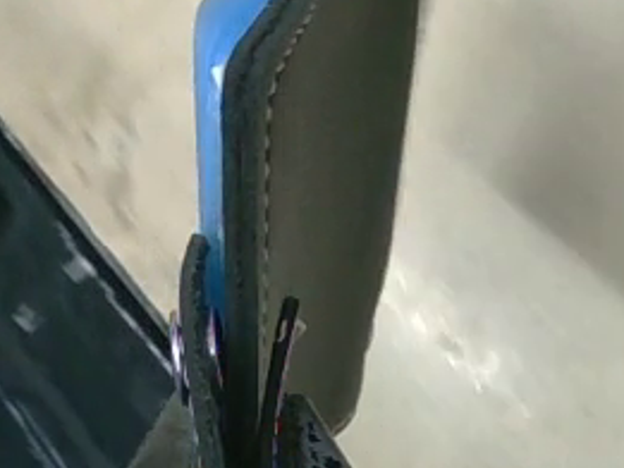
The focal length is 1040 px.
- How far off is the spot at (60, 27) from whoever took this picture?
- 38.0 cm
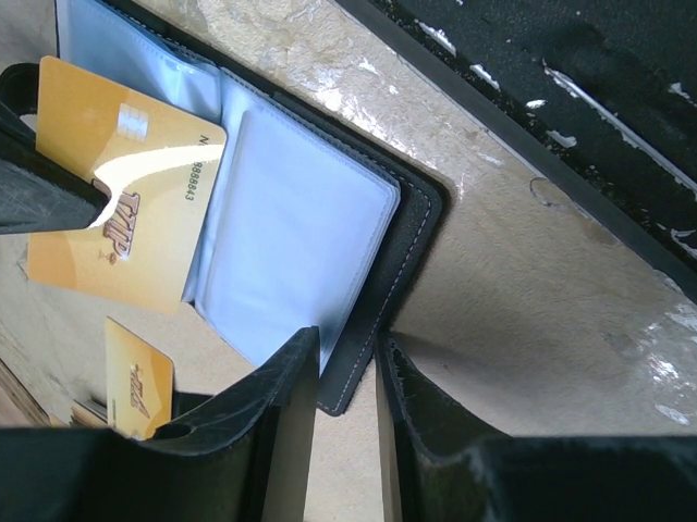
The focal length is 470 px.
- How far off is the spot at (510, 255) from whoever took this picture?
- 11.5 cm
